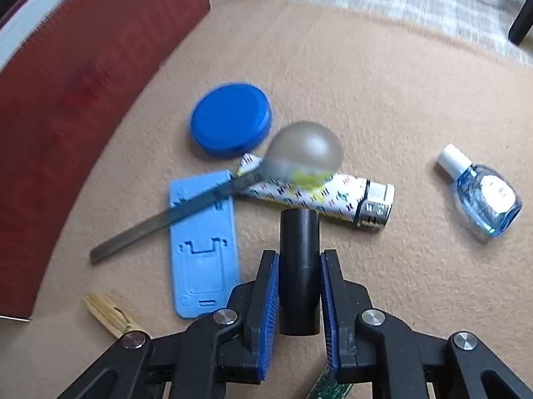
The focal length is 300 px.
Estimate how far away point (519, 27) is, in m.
0.19
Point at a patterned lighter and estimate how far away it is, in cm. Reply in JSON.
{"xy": [327, 199], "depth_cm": 14.7}
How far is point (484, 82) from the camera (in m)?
0.18
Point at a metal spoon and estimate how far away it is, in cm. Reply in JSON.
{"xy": [219, 192], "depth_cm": 15.3}
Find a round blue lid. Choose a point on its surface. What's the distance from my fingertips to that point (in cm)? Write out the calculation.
Where the fingertips would meet: at (301, 264), depth: about 12.9 cm
Round blue lid: at (232, 124), depth: about 16.8 cm
Ahead = object depth - fingertip depth = 16.8 - 12.9 = 3.9 cm
Right of the fingertips: about -4.0 cm
Down from the fingertips: about -6.9 cm
Straight-line distance = sqrt(ahead^2 + right^2 + down^2) = sqrt(3.9^2 + (-4.0)^2 + (-6.9)^2) = 8.9 cm
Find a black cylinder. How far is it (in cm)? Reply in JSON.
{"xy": [300, 262], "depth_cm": 11.4}
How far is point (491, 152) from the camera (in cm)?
16.0
